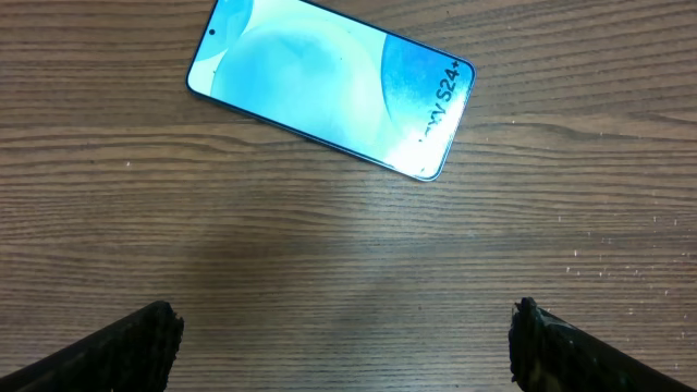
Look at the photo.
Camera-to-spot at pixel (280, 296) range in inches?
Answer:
8.2 inches
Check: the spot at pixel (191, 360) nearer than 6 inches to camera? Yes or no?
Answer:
no
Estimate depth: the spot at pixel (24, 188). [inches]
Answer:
8.2 inches
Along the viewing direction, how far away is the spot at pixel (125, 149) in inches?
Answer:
8.3 inches
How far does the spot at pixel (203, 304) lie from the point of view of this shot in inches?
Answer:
8.2 inches
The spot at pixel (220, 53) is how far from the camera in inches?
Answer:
8.0 inches
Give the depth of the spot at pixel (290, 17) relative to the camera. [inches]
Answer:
8.1 inches
